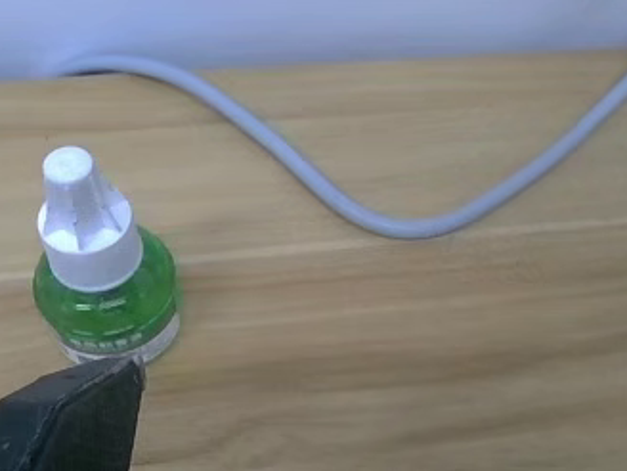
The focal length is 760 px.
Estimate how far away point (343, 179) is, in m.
0.289
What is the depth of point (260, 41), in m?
0.327
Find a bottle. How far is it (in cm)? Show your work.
Pixel: (106, 286)
Edge pixels: (44, 254), (169, 254)
Apparent span = 169 - 44 = 125 px
Actual span ≈ 3.6 cm
Distance from the camera = focal length × actual span / apparent span = 760 × 3.6 / 125 = 21.9 cm
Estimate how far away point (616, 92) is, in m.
0.314
